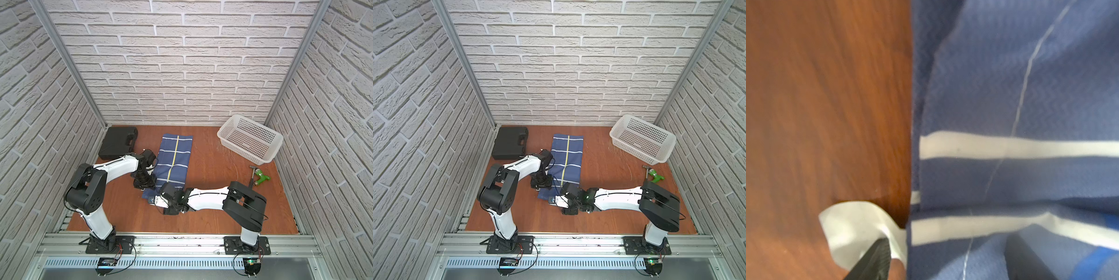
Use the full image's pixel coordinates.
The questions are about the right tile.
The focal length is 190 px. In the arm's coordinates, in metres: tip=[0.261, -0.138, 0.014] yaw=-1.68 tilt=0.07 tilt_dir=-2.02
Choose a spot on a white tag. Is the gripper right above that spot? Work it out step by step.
White tag: pixel (850, 225)
Going straight down, the gripper lands at: (951, 238)
Gap right in the image ≈ -0.046 m
Gap up in the image ≈ 0.012 m
Image right, in the arm's axes = (cos(yaw), sin(yaw)) = (cos(-1.68), sin(-1.68)) = (-0.109, -0.994)
Image up, in the arm's axes = (-sin(yaw), cos(yaw)) = (0.994, -0.109)
Move = gap right × image right + gap up × image up = -0.046 × (-0.109, -0.994) + 0.012 × (0.994, -0.109) = (0.017, 0.044) m
Goal = tip + move = (0.261, -0.138) + (0.017, 0.044) = (0.278, -0.094) m
Distance to move = √(0.017² + 0.044²) = 0.047 m
Lined up (within 0.02 m)? 0.047 ≥ 0.02, so no
